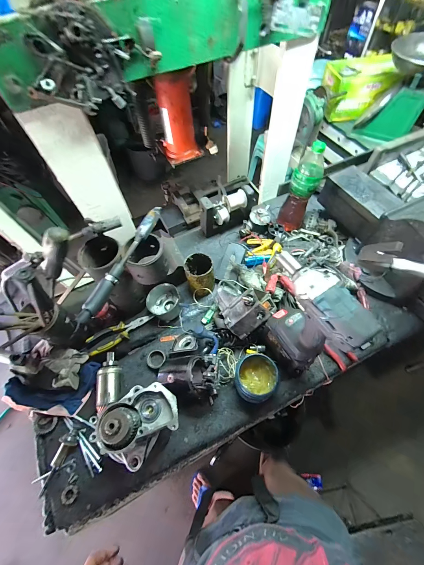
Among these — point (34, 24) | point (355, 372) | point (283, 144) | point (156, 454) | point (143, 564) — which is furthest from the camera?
point (355, 372)

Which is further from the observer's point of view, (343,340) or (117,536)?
(117,536)

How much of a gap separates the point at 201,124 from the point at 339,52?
150.0cm

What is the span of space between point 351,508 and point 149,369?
3.966ft

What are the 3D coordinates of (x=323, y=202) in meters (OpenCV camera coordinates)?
(0.368, -0.265, 0.803)

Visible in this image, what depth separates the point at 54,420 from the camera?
0.559 meters

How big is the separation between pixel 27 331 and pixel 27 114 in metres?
0.447

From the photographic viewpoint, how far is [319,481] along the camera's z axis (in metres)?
1.158

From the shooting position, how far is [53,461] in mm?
516

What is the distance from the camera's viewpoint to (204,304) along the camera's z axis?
2.270 ft

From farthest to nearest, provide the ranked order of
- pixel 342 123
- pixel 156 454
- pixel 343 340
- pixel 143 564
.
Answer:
pixel 342 123, pixel 143 564, pixel 156 454, pixel 343 340

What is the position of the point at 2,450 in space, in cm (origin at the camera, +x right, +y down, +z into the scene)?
(-110.8, 89.3, 128.7)

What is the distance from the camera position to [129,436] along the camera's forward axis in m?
0.392

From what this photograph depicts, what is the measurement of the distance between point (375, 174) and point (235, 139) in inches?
23.61

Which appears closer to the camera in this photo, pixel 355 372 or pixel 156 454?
pixel 156 454

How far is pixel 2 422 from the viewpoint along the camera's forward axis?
135.8 cm

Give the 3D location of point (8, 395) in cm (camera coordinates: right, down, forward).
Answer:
(-45.0, 25.0, 53.6)

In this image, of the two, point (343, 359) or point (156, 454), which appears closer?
point (156, 454)

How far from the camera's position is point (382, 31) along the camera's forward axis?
1.277 meters

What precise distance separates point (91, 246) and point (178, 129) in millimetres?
510

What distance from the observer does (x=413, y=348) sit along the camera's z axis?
1209 mm

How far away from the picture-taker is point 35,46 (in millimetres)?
418

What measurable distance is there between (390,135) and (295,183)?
0.767 meters
